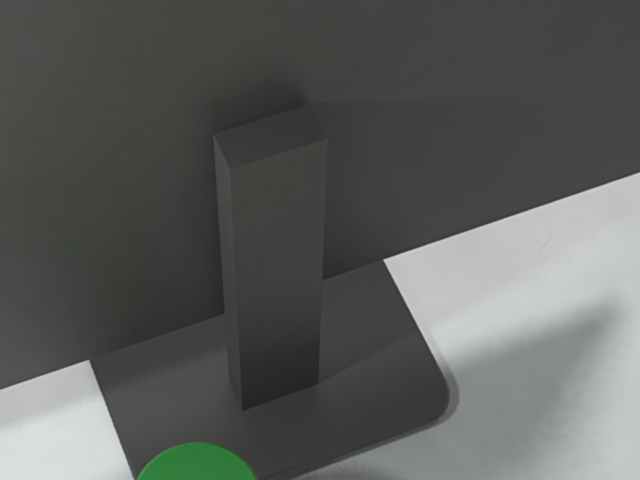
Q1. What's the straight distance from the spot at (x=258, y=402) over to the spot at (x=93, y=339) in mm?
A1. 142 millimeters

Q2. Measured from the camera, is the spot at (x=34, y=197) farther than the spot at (x=375, y=328)? (Y/N)
A2. N

Q3. Which has the lower depth value, the spot at (x=164, y=39) or the spot at (x=230, y=411)?
A3. The spot at (x=164, y=39)

